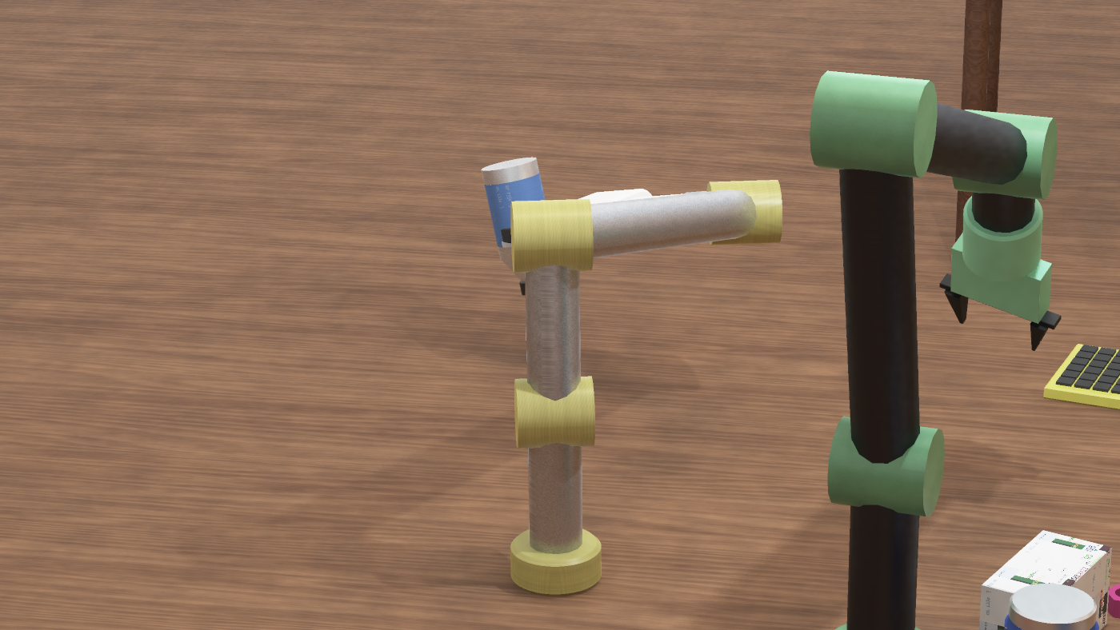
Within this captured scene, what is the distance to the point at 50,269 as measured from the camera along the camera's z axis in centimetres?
326.4

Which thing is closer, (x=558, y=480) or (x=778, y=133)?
(x=558, y=480)

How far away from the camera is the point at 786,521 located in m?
2.612

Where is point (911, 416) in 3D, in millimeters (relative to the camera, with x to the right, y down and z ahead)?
(275, 80, 2203)

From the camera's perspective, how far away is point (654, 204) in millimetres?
2536

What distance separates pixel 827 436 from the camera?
9.169ft

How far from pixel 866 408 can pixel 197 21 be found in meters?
2.289

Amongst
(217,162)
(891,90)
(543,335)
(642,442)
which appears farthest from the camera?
(217,162)

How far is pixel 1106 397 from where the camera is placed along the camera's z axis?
284.8cm

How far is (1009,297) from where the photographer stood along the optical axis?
8.438 ft

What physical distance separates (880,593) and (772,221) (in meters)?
0.539

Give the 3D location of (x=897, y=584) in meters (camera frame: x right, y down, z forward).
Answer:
(0.271, 0.217, 2.263)

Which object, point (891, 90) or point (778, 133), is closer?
point (891, 90)

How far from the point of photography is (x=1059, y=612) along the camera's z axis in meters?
2.148

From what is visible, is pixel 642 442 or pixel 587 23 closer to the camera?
pixel 642 442

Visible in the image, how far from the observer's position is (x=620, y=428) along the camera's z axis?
2818 mm

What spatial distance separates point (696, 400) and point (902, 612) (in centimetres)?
64.1

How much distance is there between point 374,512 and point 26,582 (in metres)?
0.332

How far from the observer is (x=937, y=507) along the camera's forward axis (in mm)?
2638

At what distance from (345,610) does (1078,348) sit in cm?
92.4

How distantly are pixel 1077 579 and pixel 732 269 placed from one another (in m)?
0.980

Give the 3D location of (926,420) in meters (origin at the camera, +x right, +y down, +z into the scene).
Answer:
(0.368, 0.107, 2.828)

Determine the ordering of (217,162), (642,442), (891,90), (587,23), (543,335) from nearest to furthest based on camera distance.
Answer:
(891,90) < (543,335) < (642,442) < (217,162) < (587,23)
